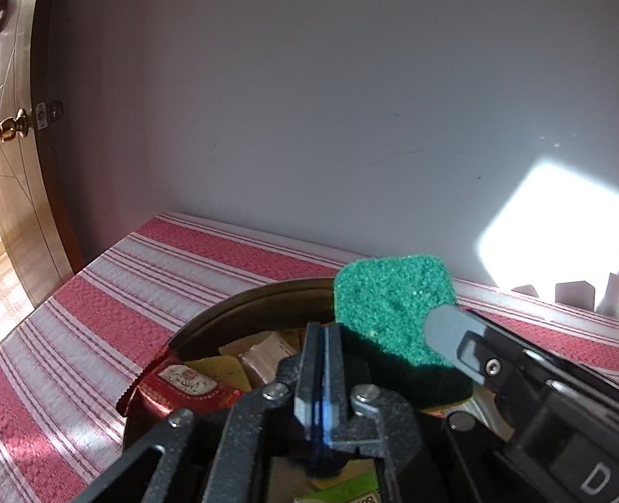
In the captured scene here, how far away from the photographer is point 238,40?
0.321 metres

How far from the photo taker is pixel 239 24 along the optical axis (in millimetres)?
308

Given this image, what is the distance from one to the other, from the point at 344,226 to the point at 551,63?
35.5cm

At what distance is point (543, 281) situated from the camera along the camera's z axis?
0.340 meters

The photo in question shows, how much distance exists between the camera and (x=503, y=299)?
0.341m

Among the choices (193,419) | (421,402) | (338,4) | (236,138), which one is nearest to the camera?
(193,419)

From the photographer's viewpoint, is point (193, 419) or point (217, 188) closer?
point (193, 419)

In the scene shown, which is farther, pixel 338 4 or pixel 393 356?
pixel 338 4

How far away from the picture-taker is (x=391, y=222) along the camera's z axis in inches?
15.21

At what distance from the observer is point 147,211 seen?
1.770 feet

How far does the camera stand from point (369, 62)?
29.2cm

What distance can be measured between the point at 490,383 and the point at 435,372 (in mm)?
30

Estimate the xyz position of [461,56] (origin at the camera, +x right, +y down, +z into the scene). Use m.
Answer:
(0.164, -0.218, 0.250)

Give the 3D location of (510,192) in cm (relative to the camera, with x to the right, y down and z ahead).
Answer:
(24.6, -7.5, 30.7)

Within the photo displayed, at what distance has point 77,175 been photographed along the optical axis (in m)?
0.576

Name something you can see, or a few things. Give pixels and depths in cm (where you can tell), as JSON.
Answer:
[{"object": "sponge", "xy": [393, 301], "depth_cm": 12.0}, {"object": "open wooden door", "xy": [15, 155]}, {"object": "bowl", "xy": [217, 313], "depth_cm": 21.6}]

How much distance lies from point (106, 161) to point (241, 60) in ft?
1.284

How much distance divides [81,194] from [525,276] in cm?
95.4
